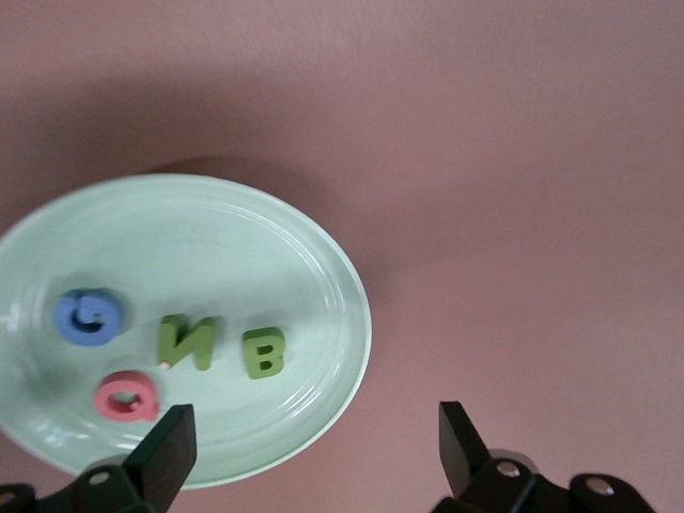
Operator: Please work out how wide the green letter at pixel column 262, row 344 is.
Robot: 2.4cm
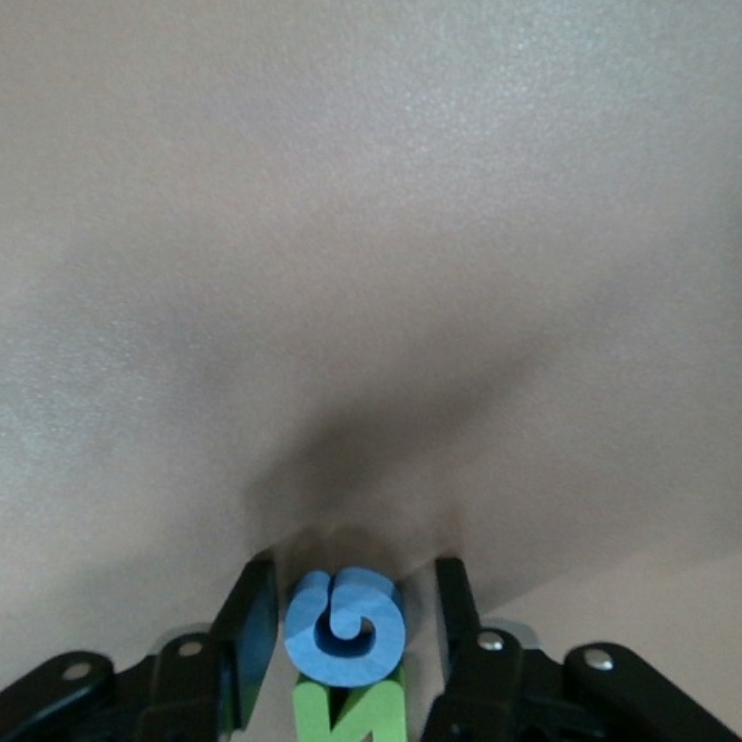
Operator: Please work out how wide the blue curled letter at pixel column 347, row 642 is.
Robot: 2.9cm
